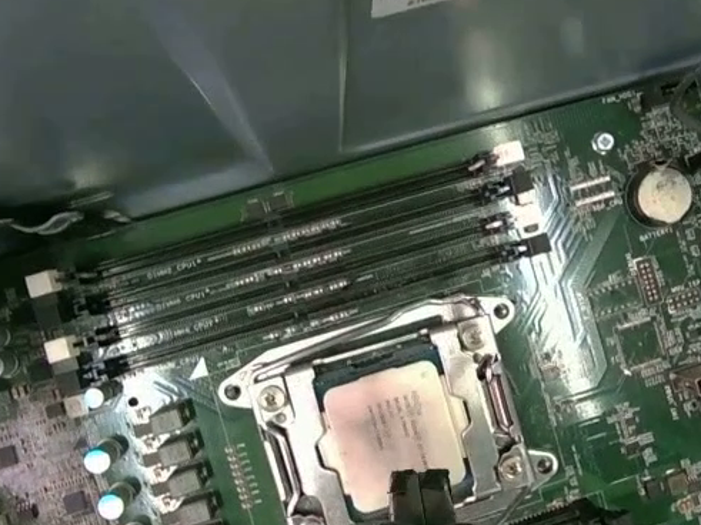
the cpu located at [387, 427] observed depth (centimetres) = 18.5
the metal-framed socket located at [500, 413] depth value (centimetres) = 18.8
greater camera distance (pixel [450, 16], pixel [641, 291]) = pixel [641, 291]
farther-by pixel [163, 507] vs pixel [331, 96] (centimetres) = 6.5
pixel [147, 211] depth (centimetres) = 19.2
measured depth of pixel [154, 374] (centimetres) = 19.2
